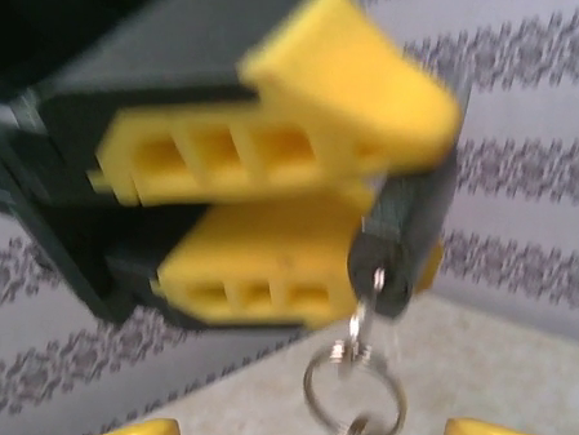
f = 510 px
Give the depth of pixel (150, 185) relative to the camera.
1. 18.9 centimetres
2. 9.8 centimetres
2
Give the depth of pixel (59, 291) relative to the camera.
1. 86.1 centimetres
2. 61.2 centimetres
2
Give the depth of pixel (489, 283) relative to the camera.
1. 149.5 centimetres
2. 70.5 centimetres
3. 33.3 centimetres
2
Give the depth of pixel (129, 72) relative to the camera.
1. 5.3 centimetres
2. 21.4 centimetres
3. 8.4 centimetres
4. 13.4 centimetres
3
Give the depth of pixel (154, 260) relative to the camera.
1. 23.7 centimetres
2. 45.9 centimetres
3. 88.7 centimetres
4. 12.3 centimetres
4
Give the depth of pixel (368, 71) relative to the camera.
1. 5.0 centimetres
2. 9.1 centimetres
2
